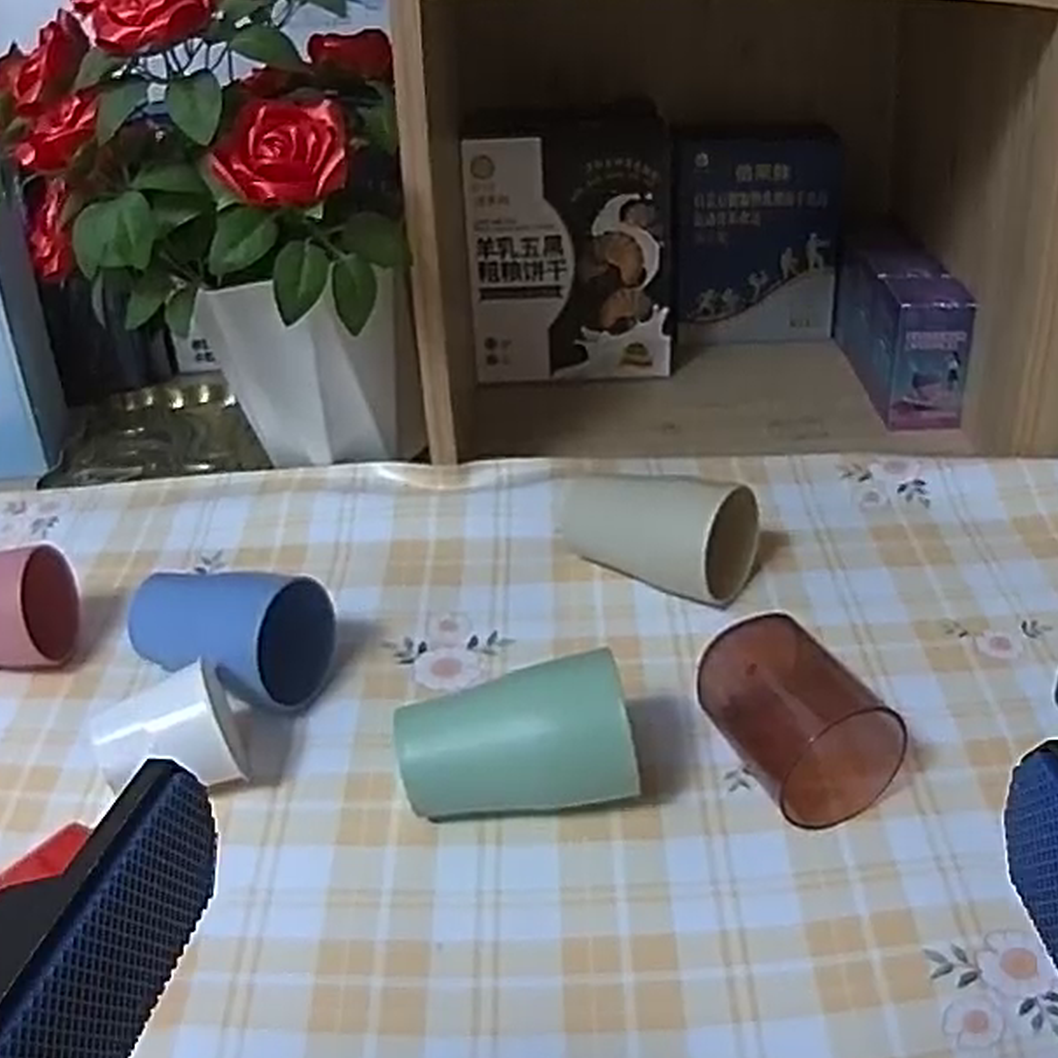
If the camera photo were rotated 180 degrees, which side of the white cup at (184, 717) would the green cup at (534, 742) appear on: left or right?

Left.

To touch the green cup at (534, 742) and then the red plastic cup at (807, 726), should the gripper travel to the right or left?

Right.

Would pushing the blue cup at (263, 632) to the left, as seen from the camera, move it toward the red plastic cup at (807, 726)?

No.

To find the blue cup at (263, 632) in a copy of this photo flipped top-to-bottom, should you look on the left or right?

Left.

